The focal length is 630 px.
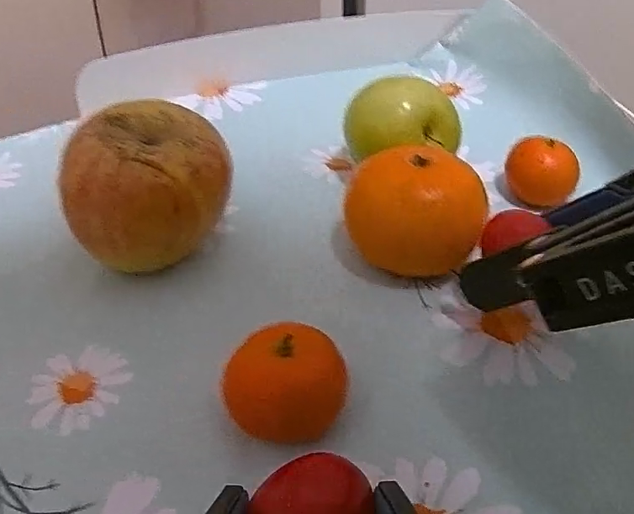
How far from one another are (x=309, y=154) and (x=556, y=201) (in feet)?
0.420

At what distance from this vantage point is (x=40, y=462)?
188mm

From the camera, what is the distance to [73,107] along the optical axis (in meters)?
1.225

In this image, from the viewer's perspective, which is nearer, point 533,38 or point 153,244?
point 153,244

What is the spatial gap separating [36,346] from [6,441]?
45mm

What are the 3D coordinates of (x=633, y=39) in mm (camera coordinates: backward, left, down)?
(-564, -322, -237)

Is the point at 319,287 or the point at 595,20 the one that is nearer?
the point at 319,287

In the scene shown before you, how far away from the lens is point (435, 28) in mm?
409

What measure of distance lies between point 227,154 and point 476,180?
100mm

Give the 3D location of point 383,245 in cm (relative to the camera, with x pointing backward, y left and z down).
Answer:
(-23.9, -2.5, -0.5)

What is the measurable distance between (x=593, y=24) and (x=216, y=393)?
52.4 centimetres

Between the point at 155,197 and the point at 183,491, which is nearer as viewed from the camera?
the point at 183,491

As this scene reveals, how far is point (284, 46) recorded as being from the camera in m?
0.386

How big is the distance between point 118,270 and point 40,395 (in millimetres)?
61

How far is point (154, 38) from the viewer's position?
3.920 ft

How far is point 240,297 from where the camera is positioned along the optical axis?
248 millimetres

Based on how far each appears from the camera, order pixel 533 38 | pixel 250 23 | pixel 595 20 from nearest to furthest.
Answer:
pixel 533 38, pixel 595 20, pixel 250 23

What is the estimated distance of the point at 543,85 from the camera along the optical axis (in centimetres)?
34.7

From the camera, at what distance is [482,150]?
1.099ft

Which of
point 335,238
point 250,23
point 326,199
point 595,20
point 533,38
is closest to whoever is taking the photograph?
point 335,238

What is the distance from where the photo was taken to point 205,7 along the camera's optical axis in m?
1.082

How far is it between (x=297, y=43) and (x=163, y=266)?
202 millimetres

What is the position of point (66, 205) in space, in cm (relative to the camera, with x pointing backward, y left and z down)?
(-22.9, 9.6, -2.2)
